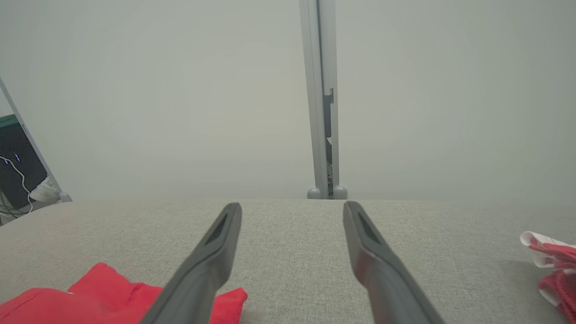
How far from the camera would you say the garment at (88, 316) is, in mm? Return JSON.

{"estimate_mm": 182}

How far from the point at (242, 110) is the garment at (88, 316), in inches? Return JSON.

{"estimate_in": 22}

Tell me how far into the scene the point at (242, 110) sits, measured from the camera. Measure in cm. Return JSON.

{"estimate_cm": 68}

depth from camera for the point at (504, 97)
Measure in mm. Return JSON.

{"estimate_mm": 543}

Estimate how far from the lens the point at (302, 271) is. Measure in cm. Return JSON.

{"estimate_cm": 26}

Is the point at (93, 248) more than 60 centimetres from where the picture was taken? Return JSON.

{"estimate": false}

